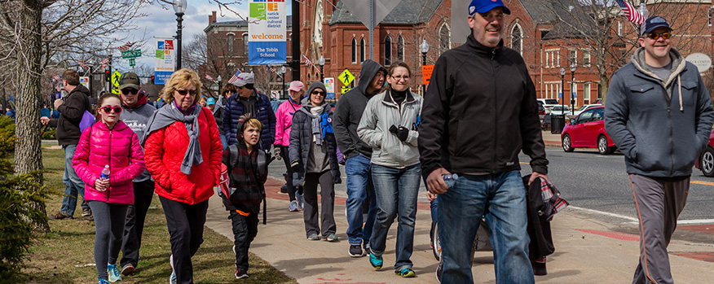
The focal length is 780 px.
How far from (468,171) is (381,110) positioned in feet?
8.12

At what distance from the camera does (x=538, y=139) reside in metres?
4.41

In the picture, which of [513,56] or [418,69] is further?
[418,69]

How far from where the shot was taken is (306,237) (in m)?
8.91

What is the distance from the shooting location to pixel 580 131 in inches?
1049

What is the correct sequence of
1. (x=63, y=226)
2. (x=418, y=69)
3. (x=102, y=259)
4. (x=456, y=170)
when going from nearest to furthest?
1. (x=456, y=170)
2. (x=102, y=259)
3. (x=63, y=226)
4. (x=418, y=69)

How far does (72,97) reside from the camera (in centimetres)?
969

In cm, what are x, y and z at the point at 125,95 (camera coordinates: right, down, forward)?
(-216, -43, 727)

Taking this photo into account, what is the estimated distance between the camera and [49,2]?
8.77 metres

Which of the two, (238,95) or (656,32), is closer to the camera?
(656,32)

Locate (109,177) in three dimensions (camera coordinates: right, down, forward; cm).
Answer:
(-199, 29, 624)

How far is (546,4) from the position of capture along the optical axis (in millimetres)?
35656

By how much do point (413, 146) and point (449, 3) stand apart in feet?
216

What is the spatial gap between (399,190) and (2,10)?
5.39m

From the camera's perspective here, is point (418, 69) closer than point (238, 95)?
No

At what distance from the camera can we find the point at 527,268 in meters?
4.21

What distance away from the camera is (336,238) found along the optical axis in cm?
859

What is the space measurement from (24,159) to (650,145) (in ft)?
22.8

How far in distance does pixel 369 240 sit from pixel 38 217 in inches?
119

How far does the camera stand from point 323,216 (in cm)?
855

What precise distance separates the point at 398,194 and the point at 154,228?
4.21m

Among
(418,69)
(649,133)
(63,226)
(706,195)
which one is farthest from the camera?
(418,69)

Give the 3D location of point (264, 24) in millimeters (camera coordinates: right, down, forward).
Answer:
(-2001, -2556, 16812)
